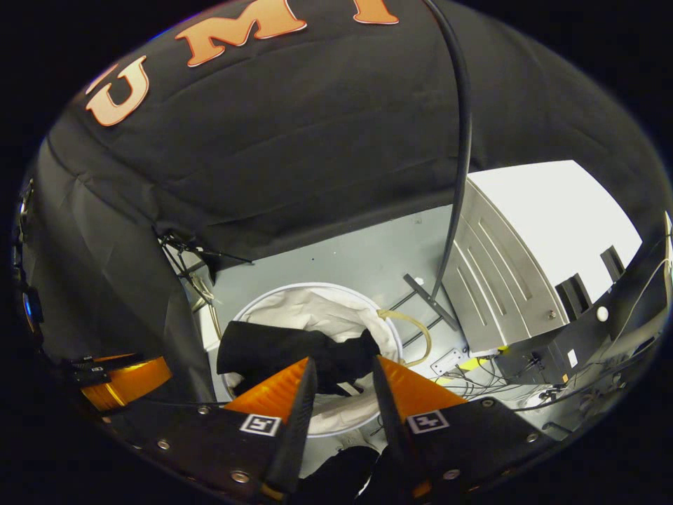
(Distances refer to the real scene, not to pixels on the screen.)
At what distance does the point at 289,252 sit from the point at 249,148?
695 millimetres

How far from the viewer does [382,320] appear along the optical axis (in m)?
0.440

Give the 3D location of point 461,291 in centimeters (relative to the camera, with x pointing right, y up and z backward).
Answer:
(45.2, -15.7, -70.5)

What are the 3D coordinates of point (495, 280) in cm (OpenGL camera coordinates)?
(40.5, -8.0, -46.1)

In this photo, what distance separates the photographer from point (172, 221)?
796 mm

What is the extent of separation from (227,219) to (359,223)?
62.1 cm

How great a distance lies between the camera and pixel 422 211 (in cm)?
113.6

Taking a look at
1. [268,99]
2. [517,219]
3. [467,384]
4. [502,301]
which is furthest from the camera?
[467,384]

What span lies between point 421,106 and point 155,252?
125.7 centimetres

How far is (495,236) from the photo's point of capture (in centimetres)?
40.5

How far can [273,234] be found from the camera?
1.028 m

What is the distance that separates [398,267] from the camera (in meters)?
1.050

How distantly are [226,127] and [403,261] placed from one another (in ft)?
3.270

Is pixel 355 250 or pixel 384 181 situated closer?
pixel 384 181

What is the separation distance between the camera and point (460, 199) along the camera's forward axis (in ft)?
1.275

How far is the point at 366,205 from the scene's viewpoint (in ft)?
3.255

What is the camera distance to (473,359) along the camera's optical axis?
75.2 centimetres

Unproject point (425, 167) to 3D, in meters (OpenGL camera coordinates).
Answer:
(0.387, 0.422, -0.861)

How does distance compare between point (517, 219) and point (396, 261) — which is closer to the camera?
point (517, 219)

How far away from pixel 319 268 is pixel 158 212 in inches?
33.54

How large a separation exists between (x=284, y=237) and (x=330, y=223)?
0.233 metres

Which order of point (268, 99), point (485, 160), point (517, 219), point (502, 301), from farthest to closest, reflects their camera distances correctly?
point (485, 160) > point (268, 99) > point (502, 301) > point (517, 219)
